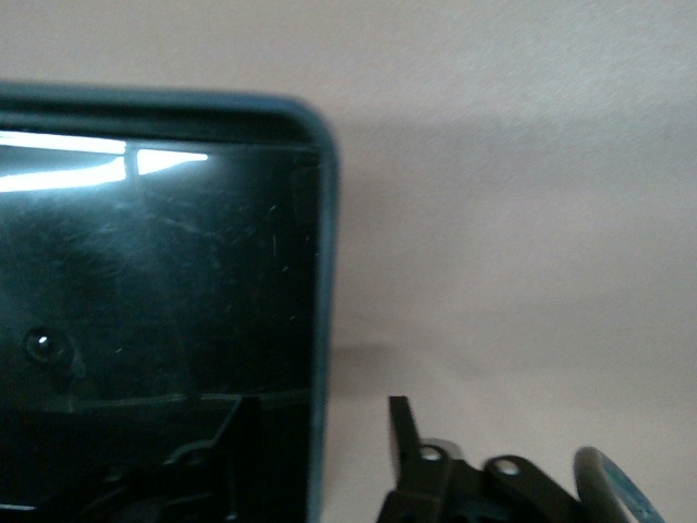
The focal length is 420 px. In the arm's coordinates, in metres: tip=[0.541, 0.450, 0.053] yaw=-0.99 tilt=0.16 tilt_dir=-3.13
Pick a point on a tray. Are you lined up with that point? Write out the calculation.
Tray: at (163, 274)
Where the gripper would land: (336, 360)
Error right in the image ≈ -0.073 m
Error up in the image ≈ 0.049 m
Image right, in the arm's axes = (cos(yaw), sin(yaw)) = (cos(-0.99), sin(-0.99)) = (0.549, -0.836)
Image up, in the arm's axes = (-sin(yaw), cos(yaw)) = (0.836, 0.549)
Move = error right × image right + error up × image up = -0.073 × (0.549, -0.836) + 0.049 × (0.836, 0.549) = (0.001, 0.088) m
New position = tip + move = (0.541, 0.450) + (0.001, 0.088) = (0.542, 0.538) m
Distance to move = √(0.001² + 0.088²) = 0.088 m
Lined up (within 0.02 m)? 0.088 ≥ 0.02, so no
